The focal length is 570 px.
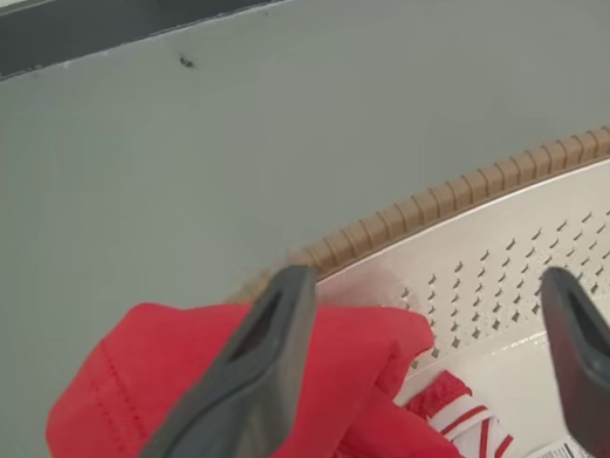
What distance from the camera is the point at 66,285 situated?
0.358 metres

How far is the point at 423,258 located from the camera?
0.670 feet

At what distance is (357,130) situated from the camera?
1.261 feet

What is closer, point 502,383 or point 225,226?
point 502,383

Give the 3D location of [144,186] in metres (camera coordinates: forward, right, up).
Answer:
(0.382, -0.098, 0.026)

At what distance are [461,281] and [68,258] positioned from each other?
24.4 cm

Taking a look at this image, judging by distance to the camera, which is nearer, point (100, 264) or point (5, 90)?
point (100, 264)

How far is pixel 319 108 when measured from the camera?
39.5 cm

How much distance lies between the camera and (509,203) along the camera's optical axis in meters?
0.197

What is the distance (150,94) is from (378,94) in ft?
0.507

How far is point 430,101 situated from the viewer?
1.276 ft

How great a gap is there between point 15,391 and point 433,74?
1.063 feet

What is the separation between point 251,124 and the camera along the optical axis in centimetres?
39.5

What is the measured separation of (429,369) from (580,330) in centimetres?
20.6

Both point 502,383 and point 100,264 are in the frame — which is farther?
point 100,264

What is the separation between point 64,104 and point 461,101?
0.268 m

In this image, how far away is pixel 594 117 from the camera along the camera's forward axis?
0.371 meters

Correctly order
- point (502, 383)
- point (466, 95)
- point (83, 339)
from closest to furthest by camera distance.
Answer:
point (502, 383)
point (83, 339)
point (466, 95)

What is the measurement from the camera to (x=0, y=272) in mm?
367

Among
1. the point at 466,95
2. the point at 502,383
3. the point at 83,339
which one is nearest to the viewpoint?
the point at 502,383

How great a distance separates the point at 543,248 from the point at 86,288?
0.856 feet

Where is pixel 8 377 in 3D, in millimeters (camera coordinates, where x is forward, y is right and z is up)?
(337, -160, -82)

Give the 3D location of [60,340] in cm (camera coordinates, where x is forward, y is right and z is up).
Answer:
(34.4, -13.5, -6.3)
